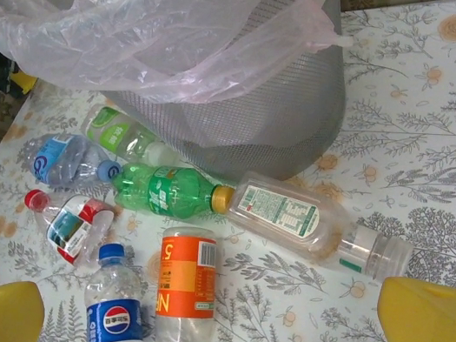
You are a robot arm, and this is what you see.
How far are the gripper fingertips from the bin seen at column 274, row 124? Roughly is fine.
21 centimetres
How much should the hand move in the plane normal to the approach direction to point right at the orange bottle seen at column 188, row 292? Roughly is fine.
2 centimetres to the left and 17 centimetres down
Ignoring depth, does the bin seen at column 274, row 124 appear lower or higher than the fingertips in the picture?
higher
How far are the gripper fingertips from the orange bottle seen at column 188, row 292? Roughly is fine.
24 centimetres
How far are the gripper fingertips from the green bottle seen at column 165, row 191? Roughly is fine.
29 centimetres
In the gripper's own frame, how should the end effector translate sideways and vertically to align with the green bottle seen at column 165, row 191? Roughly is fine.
5 centimetres to the left and 11 centimetres down
